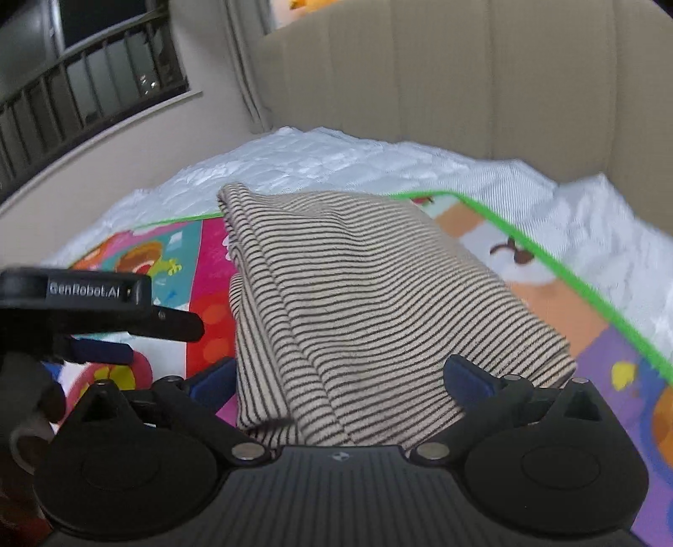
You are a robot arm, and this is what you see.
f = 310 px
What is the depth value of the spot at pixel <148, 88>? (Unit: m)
1.35 m
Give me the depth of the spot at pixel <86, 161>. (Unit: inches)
50 in
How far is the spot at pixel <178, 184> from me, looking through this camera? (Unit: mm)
743 mm
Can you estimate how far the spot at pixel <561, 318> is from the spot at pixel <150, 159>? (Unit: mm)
2067 mm
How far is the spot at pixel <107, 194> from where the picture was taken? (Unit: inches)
57 in
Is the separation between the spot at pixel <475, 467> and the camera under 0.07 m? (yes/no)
Yes
